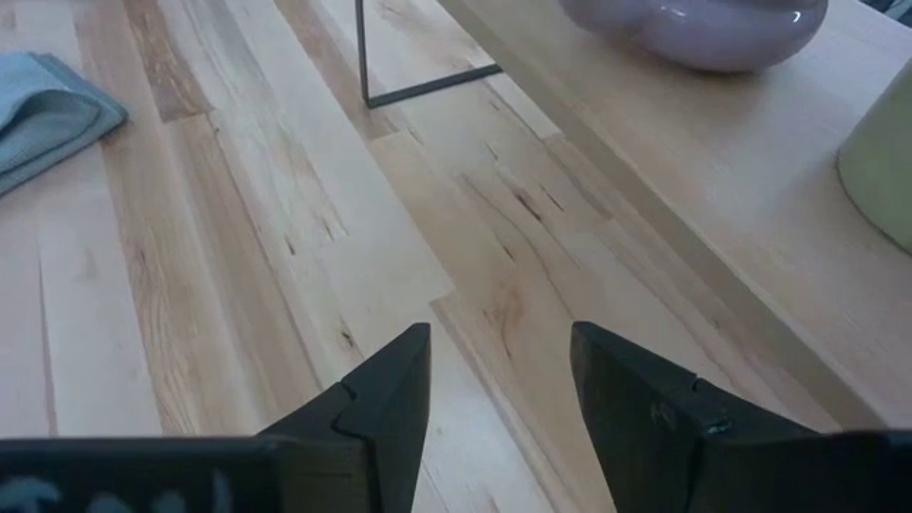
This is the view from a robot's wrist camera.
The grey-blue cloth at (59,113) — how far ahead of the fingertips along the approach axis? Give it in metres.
Approximately 0.241 metres.
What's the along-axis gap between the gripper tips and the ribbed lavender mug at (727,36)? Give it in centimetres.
9.1 centimetres more.
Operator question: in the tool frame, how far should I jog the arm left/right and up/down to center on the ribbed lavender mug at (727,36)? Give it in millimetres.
Shift 89 millimetres to the right and 73 millimetres up.
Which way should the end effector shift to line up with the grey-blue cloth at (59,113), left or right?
left
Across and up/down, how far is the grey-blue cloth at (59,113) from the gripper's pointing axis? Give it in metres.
In the gripper frame, pointing the fingers straight at the grey-blue cloth at (59,113) calls for a shift of 0.290 metres to the left and 0.038 metres up.
